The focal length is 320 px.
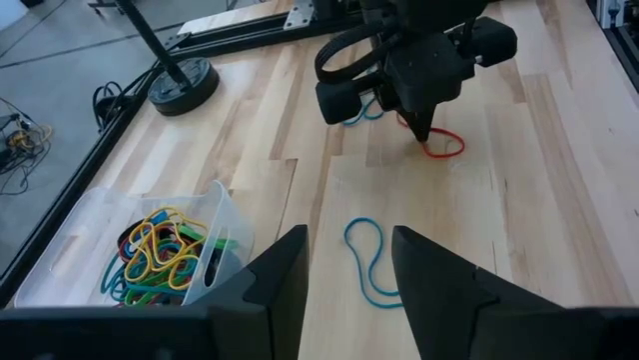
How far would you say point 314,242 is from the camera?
0.335m

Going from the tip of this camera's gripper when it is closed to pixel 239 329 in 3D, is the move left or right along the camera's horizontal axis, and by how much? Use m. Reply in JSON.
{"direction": "left", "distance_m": 0.021}

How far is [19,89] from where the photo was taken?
3.263m

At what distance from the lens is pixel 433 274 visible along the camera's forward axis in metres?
0.075

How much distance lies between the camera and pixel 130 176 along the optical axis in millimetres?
495

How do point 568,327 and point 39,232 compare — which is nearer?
point 568,327

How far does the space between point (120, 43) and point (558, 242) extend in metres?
4.031

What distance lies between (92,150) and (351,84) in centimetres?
47.2

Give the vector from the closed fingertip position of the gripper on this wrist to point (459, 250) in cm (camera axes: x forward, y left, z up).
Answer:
(17.8, -11.3, -4.1)

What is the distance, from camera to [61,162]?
2268mm

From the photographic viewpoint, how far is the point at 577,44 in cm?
38.5

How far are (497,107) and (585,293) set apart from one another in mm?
210

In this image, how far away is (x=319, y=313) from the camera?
0.957 feet

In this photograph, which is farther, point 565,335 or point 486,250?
point 486,250

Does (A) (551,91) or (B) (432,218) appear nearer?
(B) (432,218)

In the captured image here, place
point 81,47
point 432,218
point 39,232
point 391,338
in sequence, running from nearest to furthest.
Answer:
point 391,338
point 432,218
point 39,232
point 81,47

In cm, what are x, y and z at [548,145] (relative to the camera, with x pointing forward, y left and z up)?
(32.1, -22.7, 3.7)

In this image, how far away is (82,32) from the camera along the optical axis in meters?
3.762

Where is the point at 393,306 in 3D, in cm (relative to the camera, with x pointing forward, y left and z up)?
(27.6, -6.1, -10.6)

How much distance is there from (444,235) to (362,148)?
143 mm

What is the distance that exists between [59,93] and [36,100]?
264mm

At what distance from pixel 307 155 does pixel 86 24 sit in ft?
15.993

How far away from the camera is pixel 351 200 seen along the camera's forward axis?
35.1 centimetres

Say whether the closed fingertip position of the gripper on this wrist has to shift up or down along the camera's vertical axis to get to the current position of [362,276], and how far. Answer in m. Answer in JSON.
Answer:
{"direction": "down", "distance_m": 0.068}

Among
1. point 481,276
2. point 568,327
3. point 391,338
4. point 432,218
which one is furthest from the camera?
point 432,218

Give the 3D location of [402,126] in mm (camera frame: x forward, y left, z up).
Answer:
(390, -97, 68)

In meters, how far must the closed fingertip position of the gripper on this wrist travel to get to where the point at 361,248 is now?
0.213
